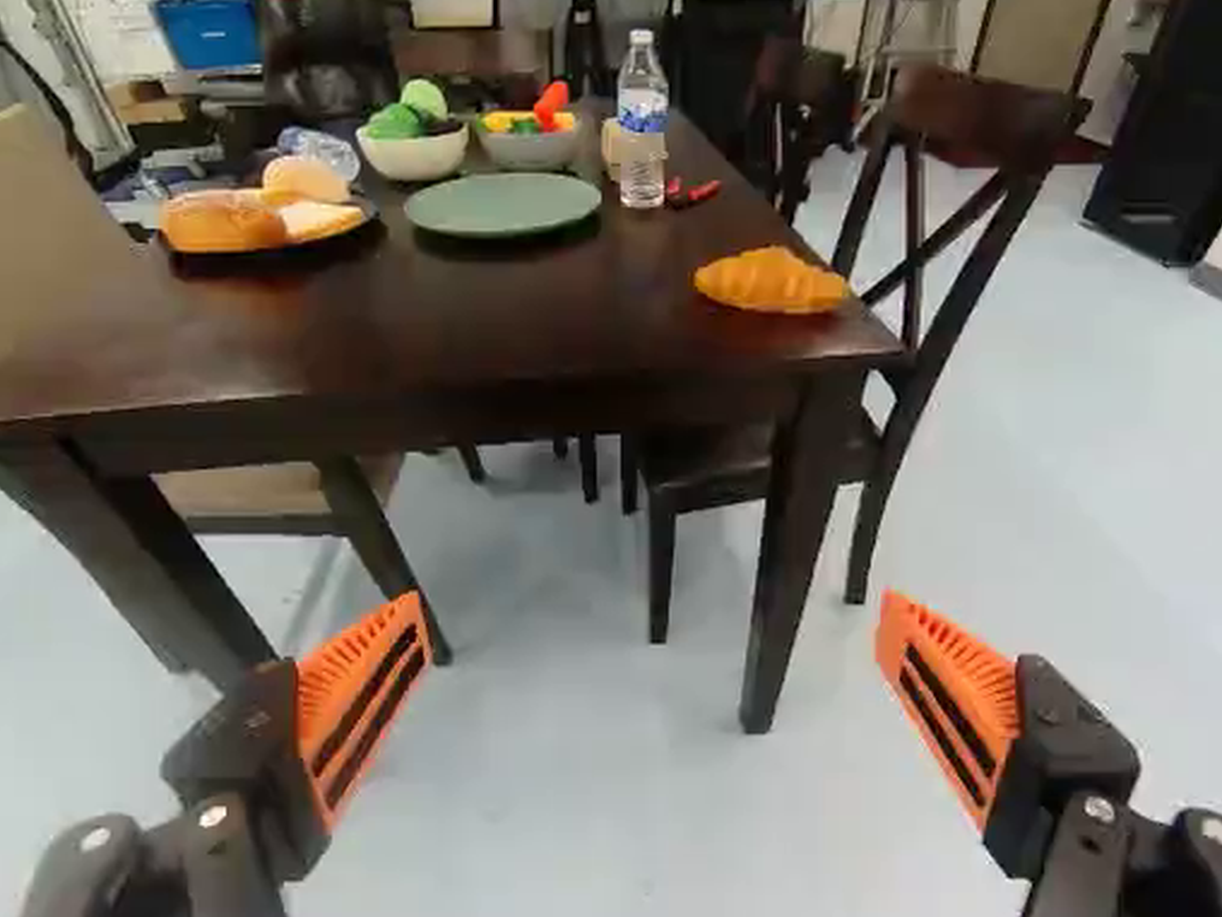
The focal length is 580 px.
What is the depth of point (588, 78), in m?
3.171
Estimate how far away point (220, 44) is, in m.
2.871
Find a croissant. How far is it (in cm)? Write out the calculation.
Pixel: (770, 277)
Edges: (696, 272), (845, 285)
Span in pixels = sqrt((845 - 696)^2 + (285 - 272)^2) = 150 px
True span ≈ 13.6 cm
Depth = focal length * true span / span in pixels = 580 * 13.6 / 150 = 52.6 cm
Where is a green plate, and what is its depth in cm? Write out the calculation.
Pixel: (494, 205)
Edges: (407, 205), (597, 205)
Span in pixels = 597 - 407 = 190 px
True span ≈ 24.4 cm
Depth = focal length * true span / span in pixels = 580 * 24.4 / 190 = 74.5 cm
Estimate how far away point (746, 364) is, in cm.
47.1
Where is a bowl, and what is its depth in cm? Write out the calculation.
Pixel: (419, 157)
Edges: (364, 155), (463, 155)
Span in pixels = 463 - 364 = 99 px
True span ≈ 13.7 cm
Depth = focal length * true span / span in pixels = 580 * 13.7 / 99 = 80.3 cm
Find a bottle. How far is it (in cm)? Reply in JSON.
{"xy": [643, 85], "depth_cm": 68.2}
